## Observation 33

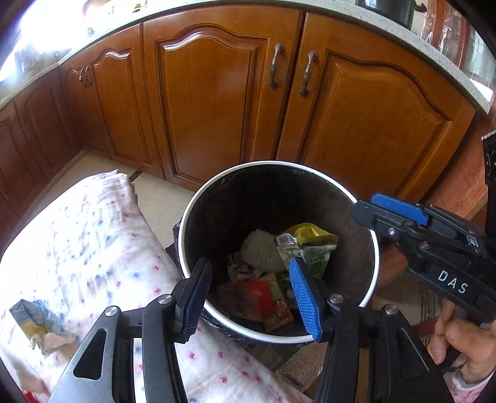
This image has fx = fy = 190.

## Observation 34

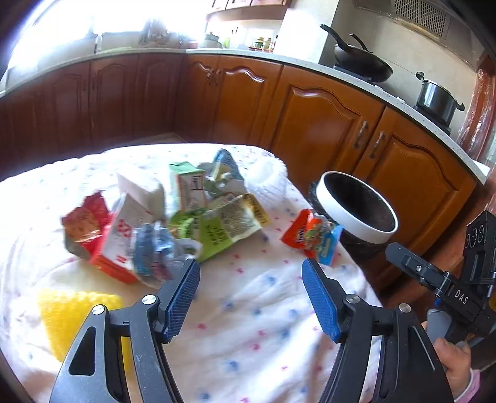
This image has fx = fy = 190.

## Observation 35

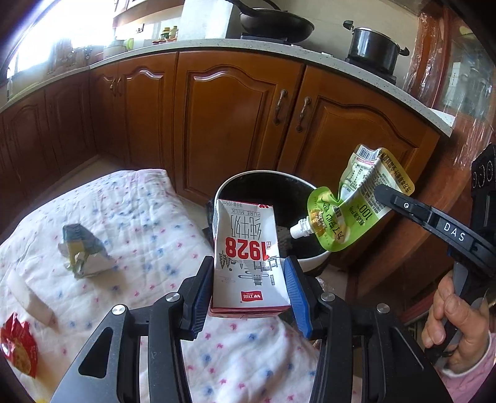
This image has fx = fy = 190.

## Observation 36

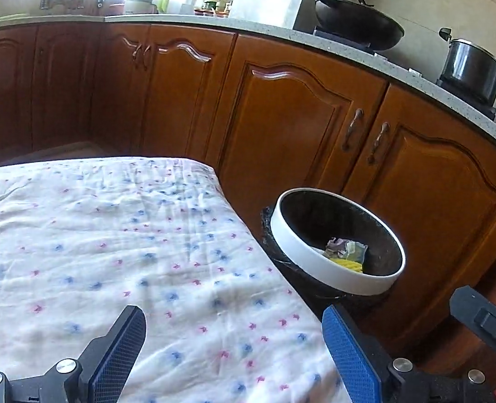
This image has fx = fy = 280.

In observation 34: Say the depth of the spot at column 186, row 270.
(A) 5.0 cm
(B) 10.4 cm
(B)
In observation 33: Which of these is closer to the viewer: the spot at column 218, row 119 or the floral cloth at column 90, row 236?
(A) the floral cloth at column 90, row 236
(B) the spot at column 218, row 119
(A)
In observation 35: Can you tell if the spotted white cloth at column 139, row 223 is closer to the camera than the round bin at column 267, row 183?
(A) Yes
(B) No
(A)
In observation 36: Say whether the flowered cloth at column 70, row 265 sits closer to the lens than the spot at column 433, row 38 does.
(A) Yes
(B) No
(A)
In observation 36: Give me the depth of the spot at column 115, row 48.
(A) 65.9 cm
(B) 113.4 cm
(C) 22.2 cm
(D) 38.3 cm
(B)
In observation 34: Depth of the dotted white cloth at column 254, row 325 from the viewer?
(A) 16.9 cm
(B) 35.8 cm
(A)
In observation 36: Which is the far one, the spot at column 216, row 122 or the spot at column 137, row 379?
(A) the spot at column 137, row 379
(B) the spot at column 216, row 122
(B)
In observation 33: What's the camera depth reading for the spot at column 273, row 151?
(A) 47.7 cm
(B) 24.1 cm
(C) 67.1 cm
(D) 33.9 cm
(A)
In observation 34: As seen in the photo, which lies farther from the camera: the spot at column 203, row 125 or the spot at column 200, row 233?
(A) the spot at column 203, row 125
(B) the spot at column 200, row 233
(A)
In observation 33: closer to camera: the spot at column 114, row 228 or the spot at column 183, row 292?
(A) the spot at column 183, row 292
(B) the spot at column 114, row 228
(A)
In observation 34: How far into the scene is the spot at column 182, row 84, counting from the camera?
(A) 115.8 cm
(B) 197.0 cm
(A)
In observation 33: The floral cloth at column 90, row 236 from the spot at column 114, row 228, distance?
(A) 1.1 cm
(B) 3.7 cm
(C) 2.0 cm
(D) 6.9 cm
(B)
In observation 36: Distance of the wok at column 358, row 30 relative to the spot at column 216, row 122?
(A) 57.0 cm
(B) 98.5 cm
(A)
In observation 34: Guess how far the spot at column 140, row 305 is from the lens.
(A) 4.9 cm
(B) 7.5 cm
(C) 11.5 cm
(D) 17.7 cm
(B)
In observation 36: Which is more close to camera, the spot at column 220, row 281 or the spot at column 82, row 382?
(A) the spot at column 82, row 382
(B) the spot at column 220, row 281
(A)
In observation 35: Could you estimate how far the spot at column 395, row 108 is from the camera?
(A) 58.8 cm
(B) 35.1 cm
(B)
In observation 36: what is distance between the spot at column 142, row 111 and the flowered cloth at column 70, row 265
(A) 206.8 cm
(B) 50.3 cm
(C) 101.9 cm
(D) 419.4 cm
(C)
